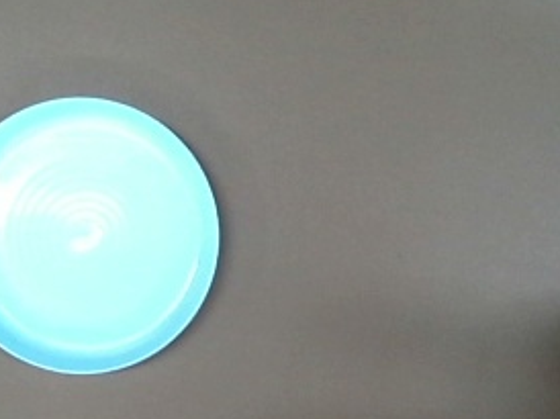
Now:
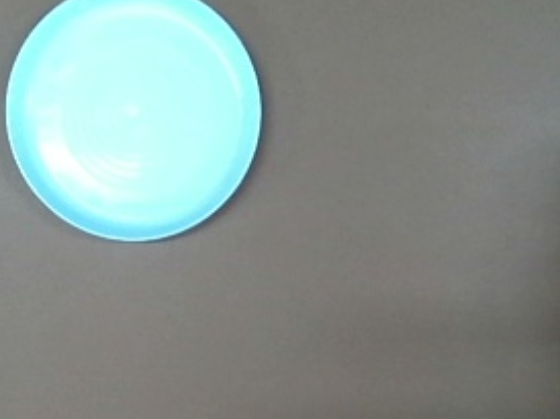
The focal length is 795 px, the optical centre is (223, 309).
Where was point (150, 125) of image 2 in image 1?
[100, 249]
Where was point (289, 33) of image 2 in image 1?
[257, 165]
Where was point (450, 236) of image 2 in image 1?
[411, 394]
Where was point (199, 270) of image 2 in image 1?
[139, 407]
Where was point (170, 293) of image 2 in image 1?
out of view
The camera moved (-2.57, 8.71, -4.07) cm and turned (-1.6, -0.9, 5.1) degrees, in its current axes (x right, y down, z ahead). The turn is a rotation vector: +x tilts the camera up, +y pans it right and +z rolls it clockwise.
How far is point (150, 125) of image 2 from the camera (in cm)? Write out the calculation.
Same point in image 1: (100, 249)
Lens distortion: small
Corrected for the turn = (100, 249) rotated by (1.6, 0.9, -5.1) degrees = (107, 237)
Shift in y = 237 - 125 = 112 px
Pixels from centre = 237 - 309 = -72 px
Depth = (focal length * move down - pixels from centre * move ahead) / shift = (795 * 8.71 - (-72) * (-4.07)) / 112 = (6924.45 - 293.04) / 112 = 6631.41 / 112 = 59.2 cm
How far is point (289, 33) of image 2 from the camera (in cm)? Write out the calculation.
Same point in image 1: (257, 165)
Lens distortion: small
Corrected for the turn = (257, 165) rotated by (1.6, 0.9, -5.1) degrees = (256, 139)
Shift in y = 139 - 33 = 106 px
Pixels from centre = 139 - 309 = -170 px
Depth = (focal length * move down - pixels from centre * move ahead) / shift = (795 * 8.71 - (-170) * (-4.07)) / 106 = (6924.45 - 691.9) / 106 = 6232.55 / 106 = 58.8 cm
